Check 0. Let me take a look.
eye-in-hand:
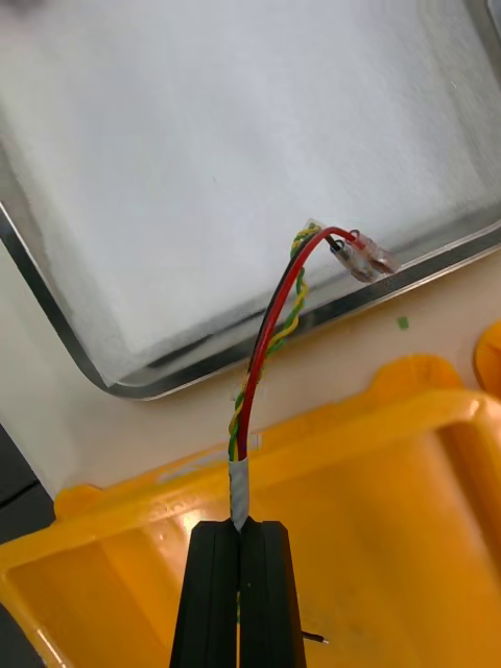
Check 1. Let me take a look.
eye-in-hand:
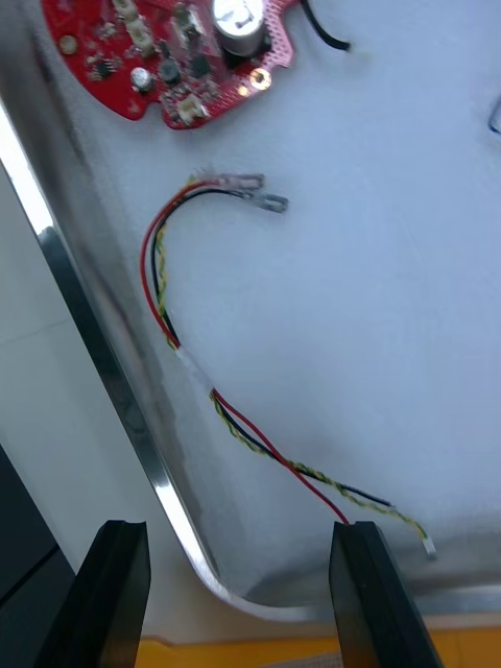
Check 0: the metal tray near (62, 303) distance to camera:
24 centimeters
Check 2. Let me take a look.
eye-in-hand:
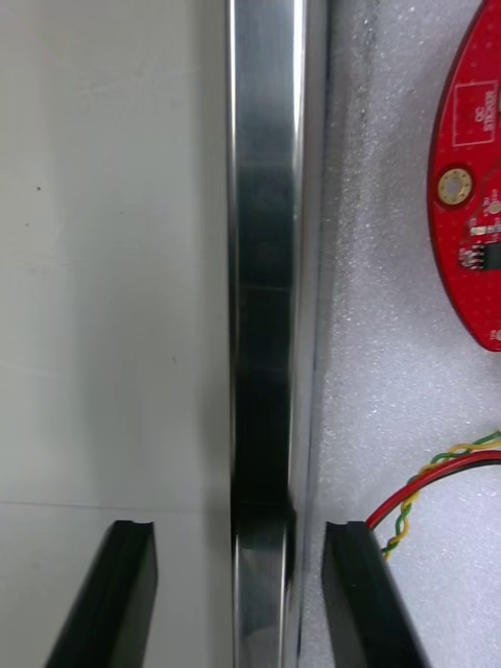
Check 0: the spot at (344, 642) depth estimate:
29 centimeters
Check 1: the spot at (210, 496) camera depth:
20 centimeters
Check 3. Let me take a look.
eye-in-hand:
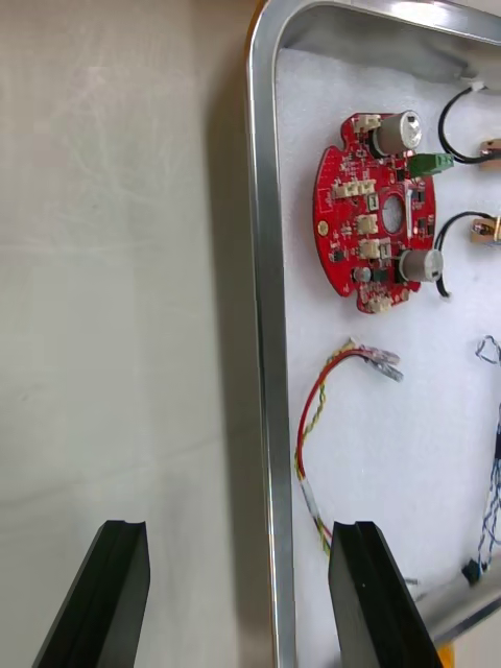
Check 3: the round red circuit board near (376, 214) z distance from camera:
19 centimeters
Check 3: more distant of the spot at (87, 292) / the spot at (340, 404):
The spot at (340, 404)
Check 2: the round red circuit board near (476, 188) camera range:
7 centimeters
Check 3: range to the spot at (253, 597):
23 centimeters
